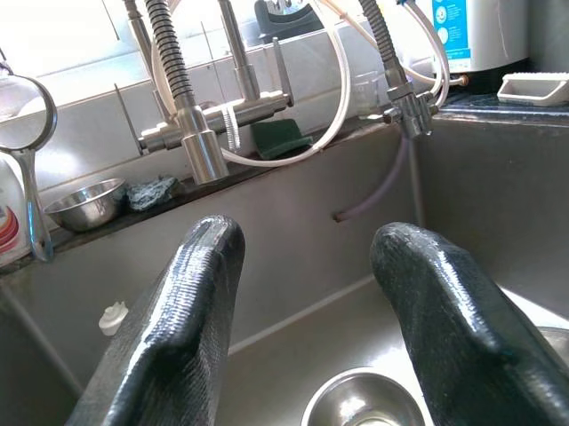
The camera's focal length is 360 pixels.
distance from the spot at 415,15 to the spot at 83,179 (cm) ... 41
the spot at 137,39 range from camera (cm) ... 37
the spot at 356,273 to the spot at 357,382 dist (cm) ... 20
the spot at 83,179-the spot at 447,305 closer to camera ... spot at 447,305
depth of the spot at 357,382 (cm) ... 36
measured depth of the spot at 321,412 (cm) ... 36
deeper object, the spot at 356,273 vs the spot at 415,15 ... spot at 356,273
